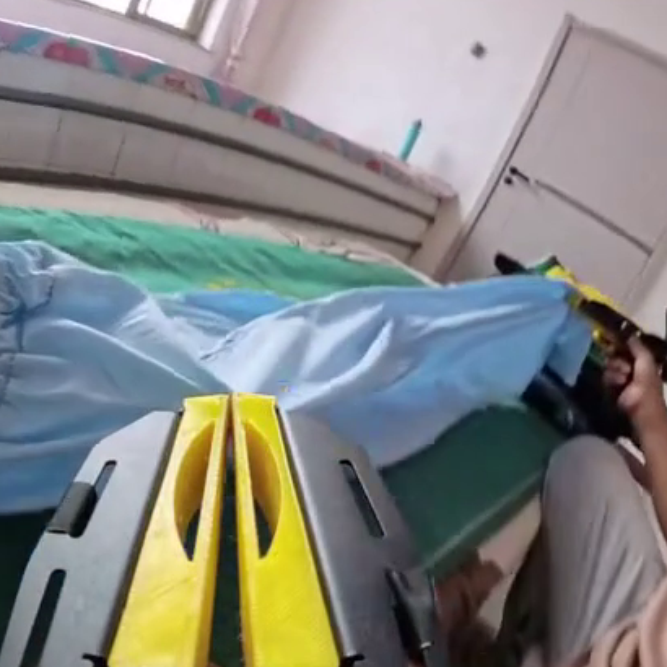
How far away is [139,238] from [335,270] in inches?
30.33

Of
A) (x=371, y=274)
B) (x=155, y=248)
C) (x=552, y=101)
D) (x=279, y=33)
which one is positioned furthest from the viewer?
(x=279, y=33)

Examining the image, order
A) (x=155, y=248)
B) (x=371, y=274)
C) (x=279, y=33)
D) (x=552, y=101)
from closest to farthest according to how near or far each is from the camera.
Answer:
1. (x=155, y=248)
2. (x=371, y=274)
3. (x=552, y=101)
4. (x=279, y=33)

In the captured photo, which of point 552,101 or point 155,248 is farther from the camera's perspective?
point 552,101

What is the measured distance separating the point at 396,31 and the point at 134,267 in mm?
4809

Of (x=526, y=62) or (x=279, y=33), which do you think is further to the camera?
(x=279, y=33)

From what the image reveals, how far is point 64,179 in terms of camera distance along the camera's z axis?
1898 mm

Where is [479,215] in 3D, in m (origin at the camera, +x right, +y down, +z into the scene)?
(1.368, -1.102, 4.217)

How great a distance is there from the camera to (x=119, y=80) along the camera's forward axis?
1895 mm

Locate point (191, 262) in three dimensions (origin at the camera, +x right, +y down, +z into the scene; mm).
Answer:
(-369, -194, 1178)

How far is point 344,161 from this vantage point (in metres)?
3.359

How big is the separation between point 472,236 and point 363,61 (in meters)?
2.321

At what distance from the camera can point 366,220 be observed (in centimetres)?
394.4

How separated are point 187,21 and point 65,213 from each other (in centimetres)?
524.9

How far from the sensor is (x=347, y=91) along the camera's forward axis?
4.891m

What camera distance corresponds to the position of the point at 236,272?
1.265m

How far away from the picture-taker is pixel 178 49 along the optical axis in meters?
4.672

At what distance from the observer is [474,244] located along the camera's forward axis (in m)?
4.272

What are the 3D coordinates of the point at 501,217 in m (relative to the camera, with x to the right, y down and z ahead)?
(1.549, -1.071, 4.105)

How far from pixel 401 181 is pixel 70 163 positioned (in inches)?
107.93

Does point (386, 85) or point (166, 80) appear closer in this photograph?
point (166, 80)

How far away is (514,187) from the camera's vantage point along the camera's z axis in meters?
4.008

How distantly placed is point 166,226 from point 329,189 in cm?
230.6
